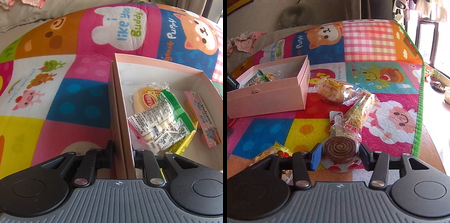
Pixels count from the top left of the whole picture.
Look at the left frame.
dist the pink box at (123, 120) to the colourful play mat at (77, 96): 0.120 m
the pink box at (123, 120) camera distance: 0.115 m
camera range to the spot at pixel (60, 170): 0.068 m
line length the spot at pixel (90, 103) to the spot at pixel (68, 118): 0.042 m
